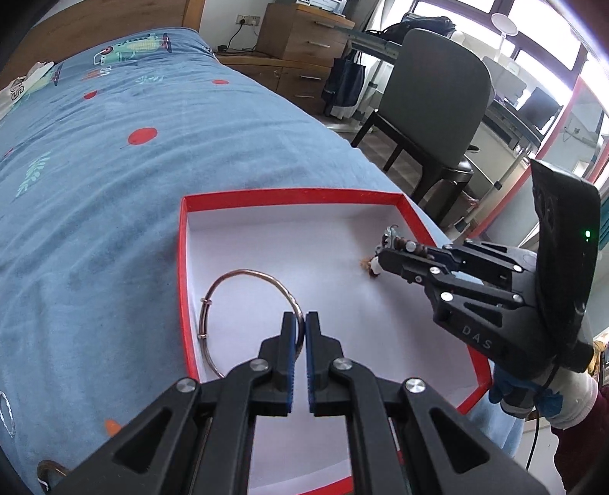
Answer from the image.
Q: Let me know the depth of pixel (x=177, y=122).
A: About 273 mm
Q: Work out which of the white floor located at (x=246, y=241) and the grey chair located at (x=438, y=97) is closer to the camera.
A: The white floor
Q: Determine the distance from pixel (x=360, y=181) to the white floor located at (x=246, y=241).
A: About 175 mm
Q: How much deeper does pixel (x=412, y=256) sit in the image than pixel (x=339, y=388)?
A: About 86 mm
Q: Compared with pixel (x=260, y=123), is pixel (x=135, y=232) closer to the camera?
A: Yep
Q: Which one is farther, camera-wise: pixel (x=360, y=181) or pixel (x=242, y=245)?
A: Pixel (x=360, y=181)
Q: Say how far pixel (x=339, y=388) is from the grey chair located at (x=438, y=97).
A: About 881 mm
